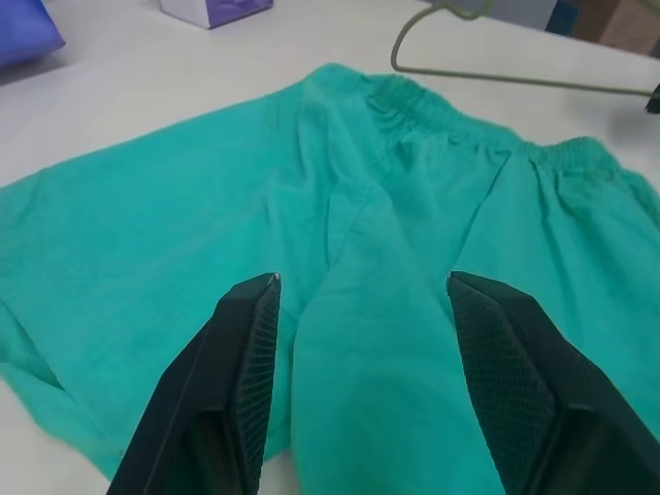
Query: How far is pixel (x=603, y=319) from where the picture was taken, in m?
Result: 0.205
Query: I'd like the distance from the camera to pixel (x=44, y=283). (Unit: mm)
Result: 202
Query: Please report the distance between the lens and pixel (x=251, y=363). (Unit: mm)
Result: 71
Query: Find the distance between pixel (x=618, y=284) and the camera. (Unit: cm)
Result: 22.4
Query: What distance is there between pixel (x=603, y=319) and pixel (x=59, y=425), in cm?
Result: 25.4
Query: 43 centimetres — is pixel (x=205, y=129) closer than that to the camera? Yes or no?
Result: Yes
